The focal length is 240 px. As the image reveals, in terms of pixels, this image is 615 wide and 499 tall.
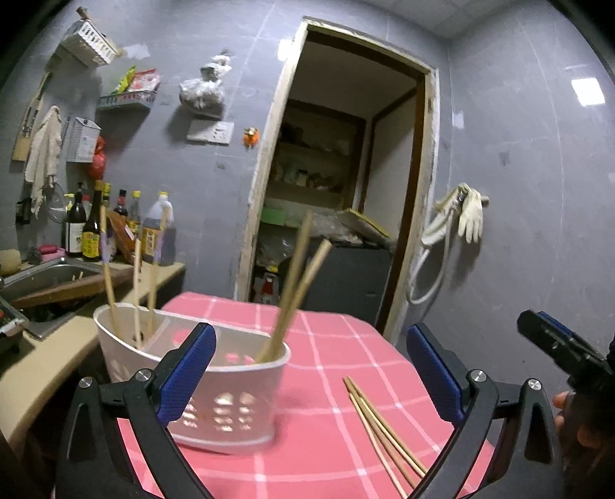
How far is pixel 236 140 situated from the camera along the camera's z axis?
2.510 ft

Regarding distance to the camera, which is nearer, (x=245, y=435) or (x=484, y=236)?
(x=245, y=435)

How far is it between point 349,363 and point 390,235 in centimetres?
115.0

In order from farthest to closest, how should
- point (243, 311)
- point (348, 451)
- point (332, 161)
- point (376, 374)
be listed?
point (332, 161)
point (243, 311)
point (376, 374)
point (348, 451)

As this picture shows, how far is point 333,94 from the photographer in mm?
1763

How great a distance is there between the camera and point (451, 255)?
908 millimetres

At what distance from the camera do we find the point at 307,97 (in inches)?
73.08

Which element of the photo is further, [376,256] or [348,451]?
[376,256]

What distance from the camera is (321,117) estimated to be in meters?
2.026

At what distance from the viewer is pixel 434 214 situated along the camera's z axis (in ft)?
3.187

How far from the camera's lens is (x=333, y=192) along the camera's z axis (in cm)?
220.0

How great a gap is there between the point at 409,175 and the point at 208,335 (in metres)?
1.205

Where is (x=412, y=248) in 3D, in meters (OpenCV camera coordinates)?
(0.473, -0.049, 1.012)

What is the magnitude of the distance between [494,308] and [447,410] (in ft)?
2.786

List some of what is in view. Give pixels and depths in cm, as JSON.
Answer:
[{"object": "white holder", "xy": [227, 403], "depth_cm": 16.1}, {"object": "pink checked table", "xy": [327, 338], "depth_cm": 46.5}]

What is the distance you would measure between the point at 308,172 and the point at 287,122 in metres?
0.547

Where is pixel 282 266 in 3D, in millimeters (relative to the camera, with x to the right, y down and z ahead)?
(-216, 64, 1910)

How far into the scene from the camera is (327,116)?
6.569 ft
